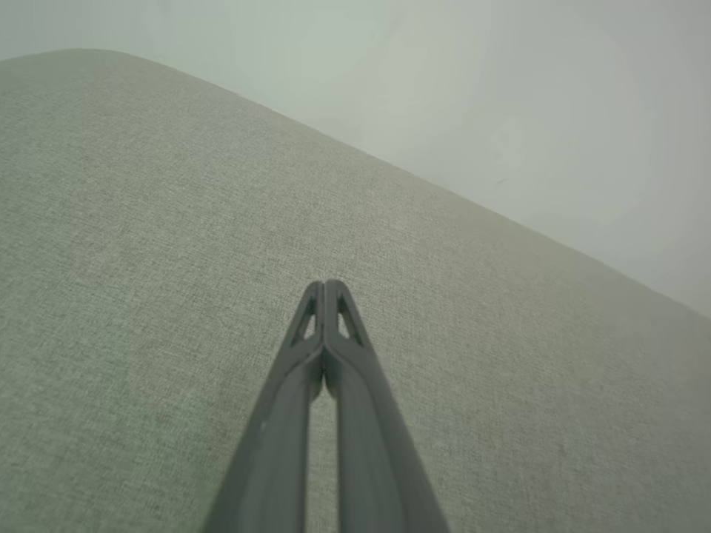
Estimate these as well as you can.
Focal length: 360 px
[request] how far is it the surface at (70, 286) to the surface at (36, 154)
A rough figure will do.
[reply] 11 cm
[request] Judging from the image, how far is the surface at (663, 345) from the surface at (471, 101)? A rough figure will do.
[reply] 40 cm
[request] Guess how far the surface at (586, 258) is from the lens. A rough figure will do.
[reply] 50 cm
